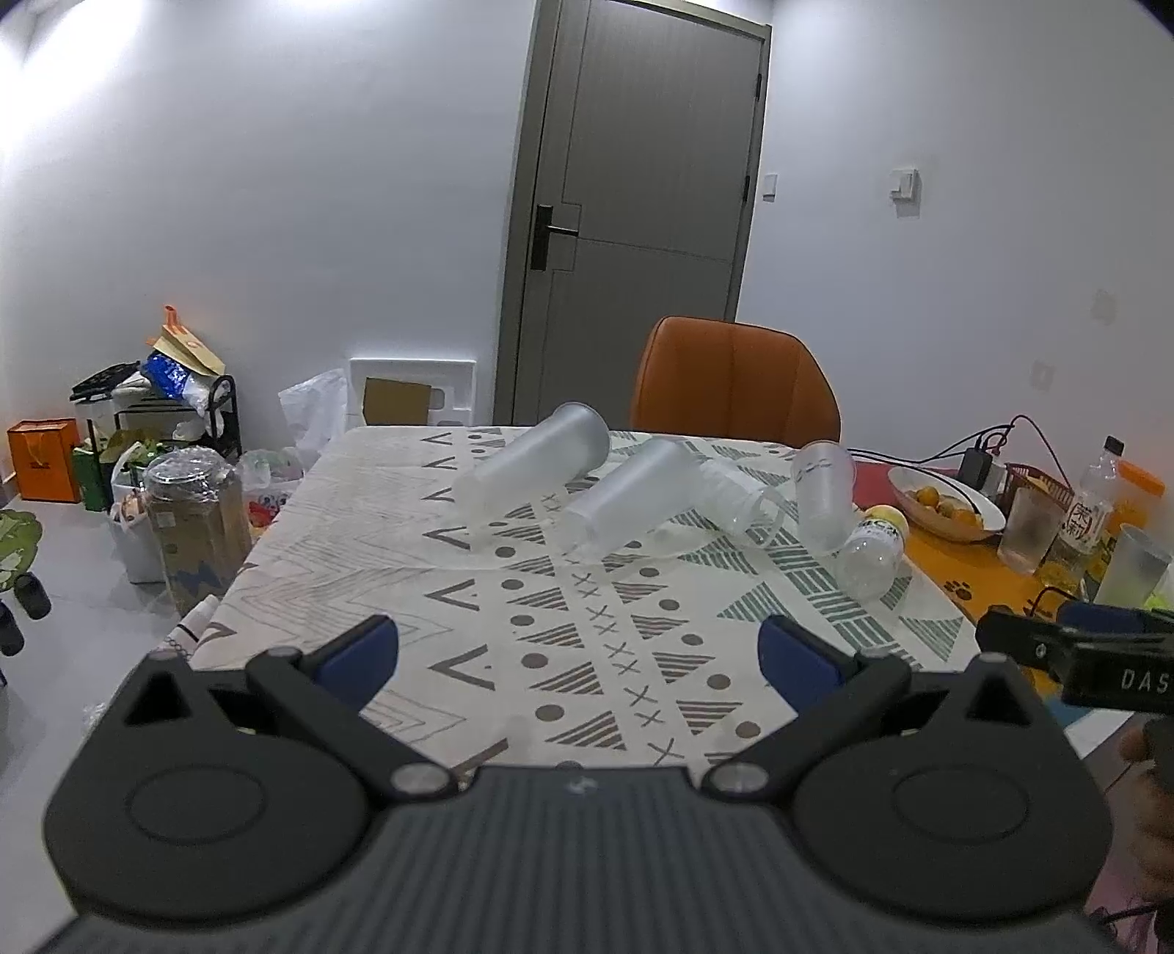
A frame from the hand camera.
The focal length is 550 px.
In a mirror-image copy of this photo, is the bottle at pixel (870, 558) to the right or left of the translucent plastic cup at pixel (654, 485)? left
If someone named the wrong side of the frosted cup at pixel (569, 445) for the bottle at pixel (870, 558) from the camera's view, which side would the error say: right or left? left
